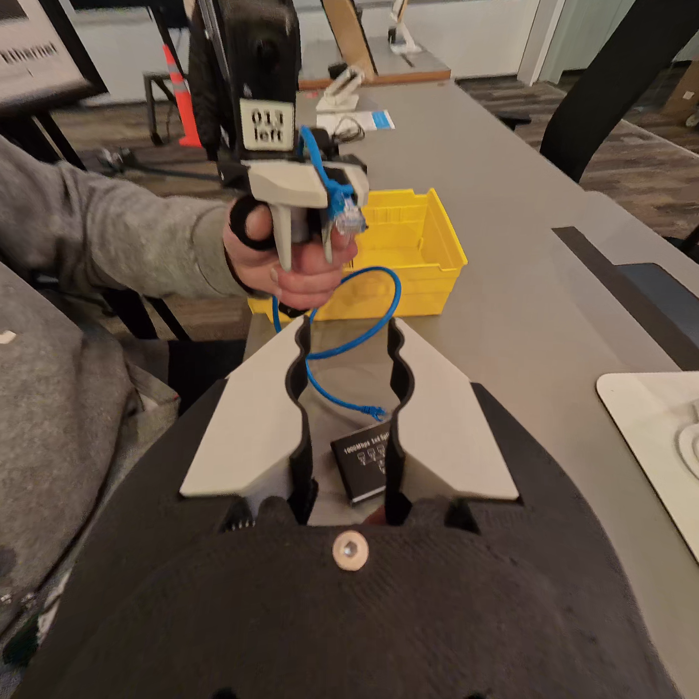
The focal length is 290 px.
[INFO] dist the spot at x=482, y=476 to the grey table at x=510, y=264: 21.8 inches
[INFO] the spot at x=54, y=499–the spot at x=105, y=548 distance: 10.6 inches
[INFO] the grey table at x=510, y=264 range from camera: 20.5 inches
